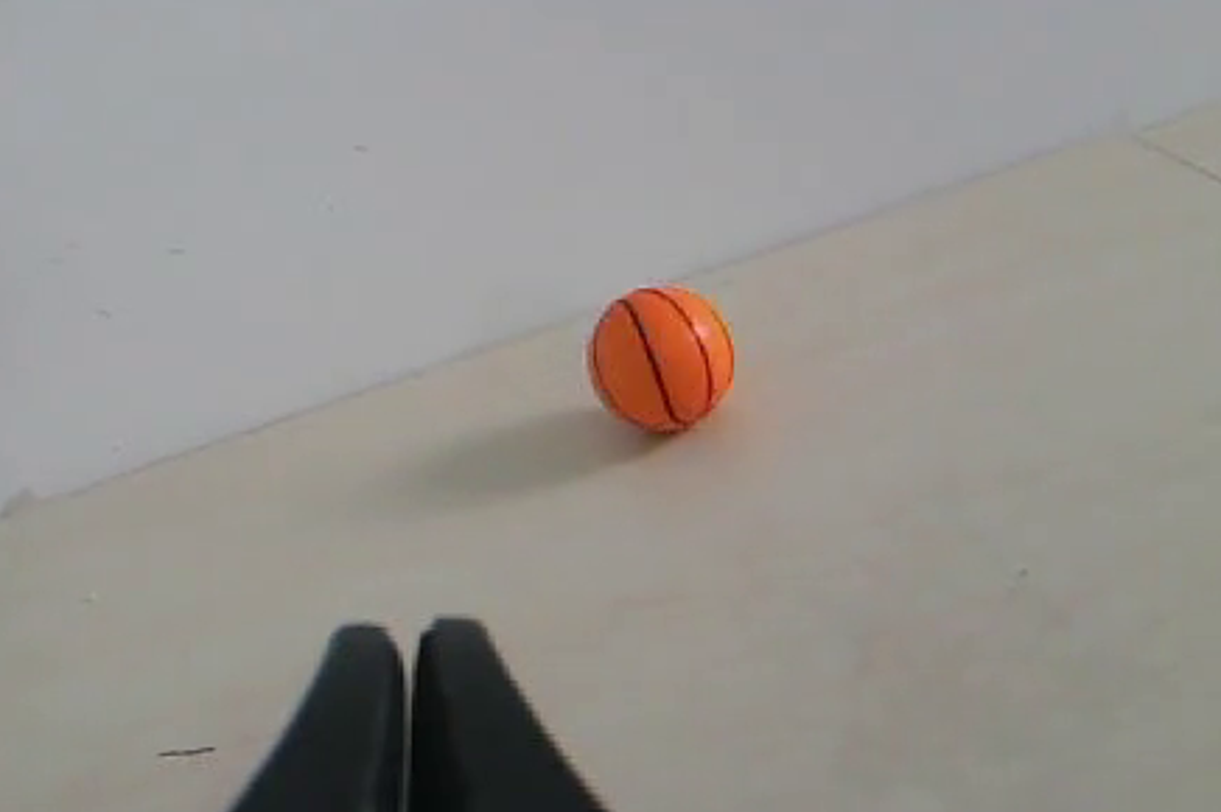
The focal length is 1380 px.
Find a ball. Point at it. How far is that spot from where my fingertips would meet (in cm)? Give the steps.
Where the fingertips would meet: at (409, 723), depth ≈ 12.0 cm
Ball: at (659, 348), depth ≈ 55.4 cm
Forward = object depth - fingertip depth = 55.4 - 12.0 = 43.4 cm
Right of the fingertips ≈ 9.8 cm
Down from the fingertips ≈ -3.5 cm
Total distance = sqrt(forward^2 + right^2 + down^2) = sqrt(43.4^2 + 9.8^2 + (-3.5)^2) = 44.6 cm
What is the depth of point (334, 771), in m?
0.089
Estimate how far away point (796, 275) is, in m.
0.676
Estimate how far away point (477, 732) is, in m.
0.095
